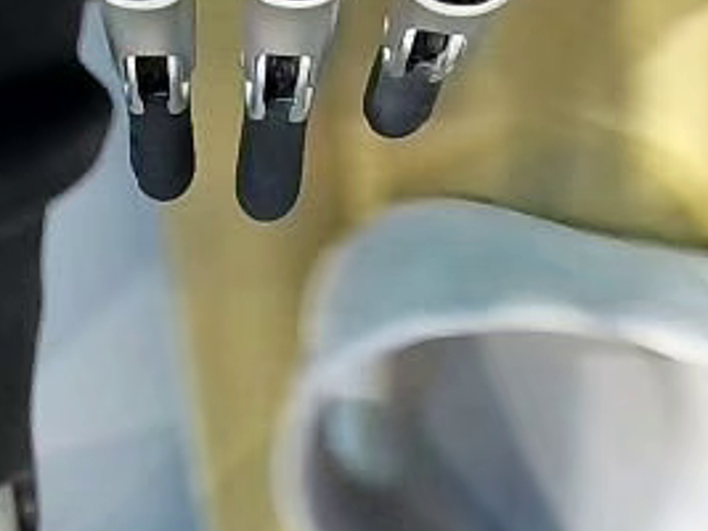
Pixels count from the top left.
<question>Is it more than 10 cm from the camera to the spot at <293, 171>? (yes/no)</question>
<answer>Yes</answer>
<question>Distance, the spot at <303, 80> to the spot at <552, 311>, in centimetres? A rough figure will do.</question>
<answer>9 cm</answer>
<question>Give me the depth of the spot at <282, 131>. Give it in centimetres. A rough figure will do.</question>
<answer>16 cm</answer>
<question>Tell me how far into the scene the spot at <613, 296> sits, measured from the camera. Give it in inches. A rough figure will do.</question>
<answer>8 in</answer>
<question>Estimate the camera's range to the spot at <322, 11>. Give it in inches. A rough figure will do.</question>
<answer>5 in</answer>
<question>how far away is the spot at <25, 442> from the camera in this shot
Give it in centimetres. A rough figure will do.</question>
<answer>7 cm</answer>
